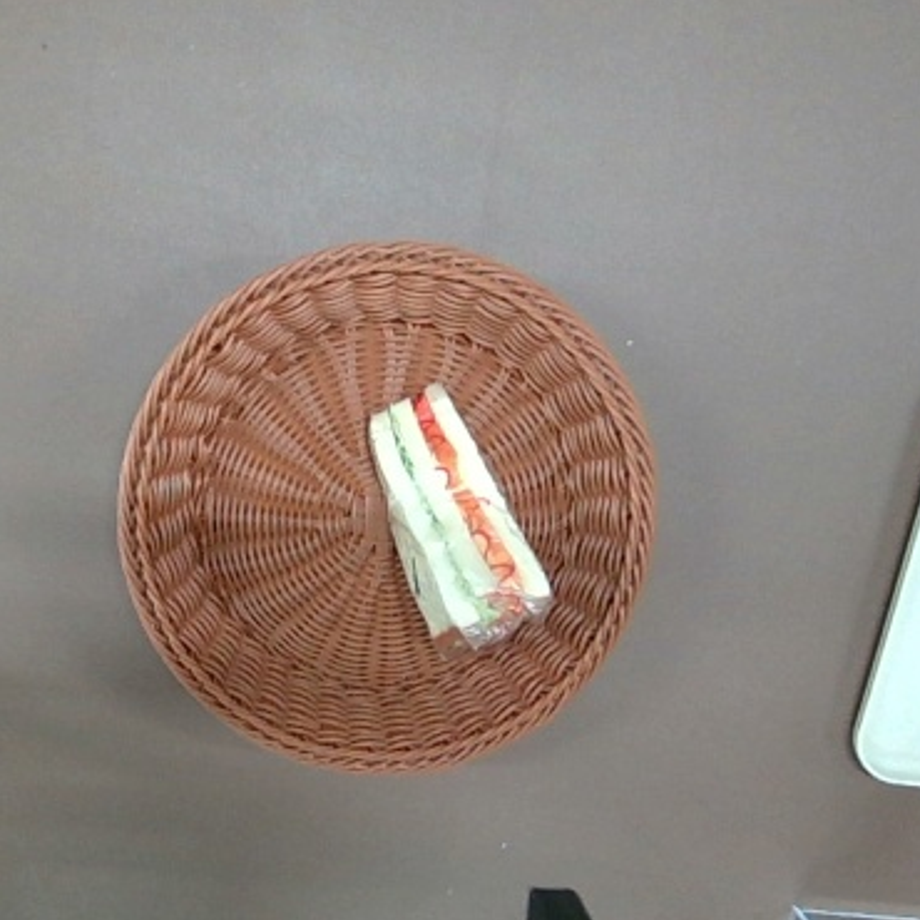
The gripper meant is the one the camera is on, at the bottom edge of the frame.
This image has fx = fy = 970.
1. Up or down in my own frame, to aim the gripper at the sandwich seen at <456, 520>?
Up.
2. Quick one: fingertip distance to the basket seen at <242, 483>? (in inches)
16.5 inches.
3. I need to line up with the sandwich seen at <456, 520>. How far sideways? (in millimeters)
82 millimeters right.
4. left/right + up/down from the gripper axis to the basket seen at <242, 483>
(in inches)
1.3 inches left, 2.0 inches up.
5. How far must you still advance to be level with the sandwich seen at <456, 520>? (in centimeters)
33.4 centimeters.
